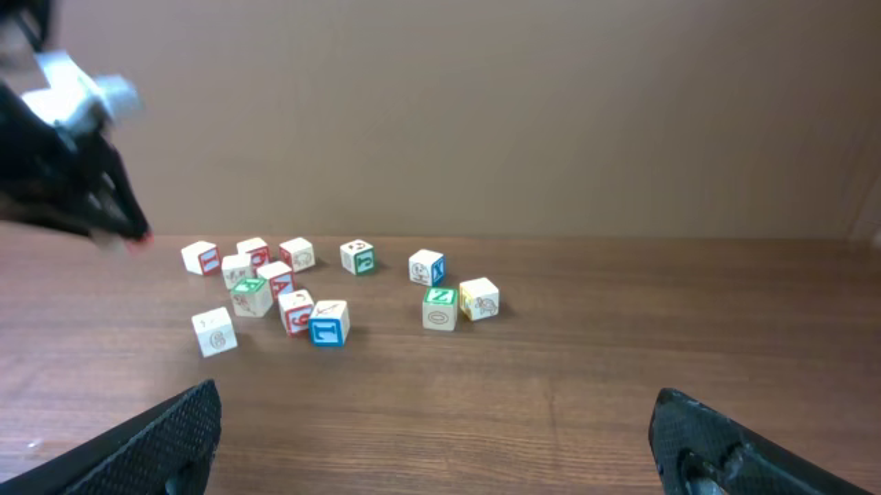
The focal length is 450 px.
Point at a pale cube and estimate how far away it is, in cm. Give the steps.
Position in the image: (212, 323)
Opposite edges: (208, 312), (221, 351)
Size in pixels = √((221 - 208)² + (351 - 312)²) = 41 px
True size ≈ 3.8 cm
Distance from the camera = focal length · true size / size in pixels = 450 · 3.8 / 41 = 41.7 cm
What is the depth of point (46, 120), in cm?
30.7
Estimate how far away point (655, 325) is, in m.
0.439
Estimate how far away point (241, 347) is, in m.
0.417
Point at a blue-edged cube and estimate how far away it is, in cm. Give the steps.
Position in the image: (328, 321)
Opposite edges: (328, 301), (328, 345)
Size in pixels = 345 - 301 = 44 px
True size ≈ 4.1 cm
Distance from the camera = focal length · true size / size in pixels = 450 · 4.1 / 44 = 41.9 cm
